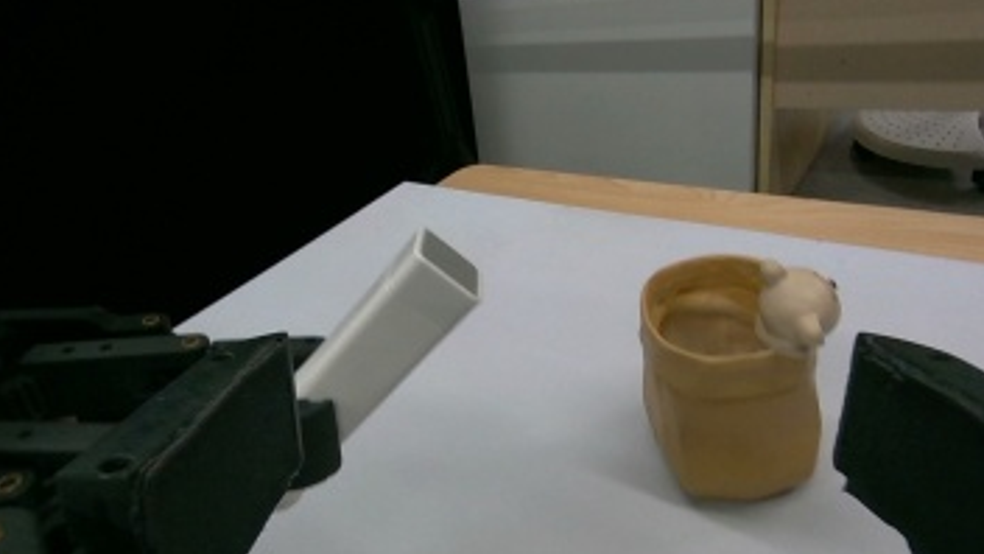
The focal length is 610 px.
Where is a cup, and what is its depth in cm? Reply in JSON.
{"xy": [731, 401], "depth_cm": 22.8}
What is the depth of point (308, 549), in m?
0.285
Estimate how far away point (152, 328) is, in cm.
18.6
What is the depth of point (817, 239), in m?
0.405
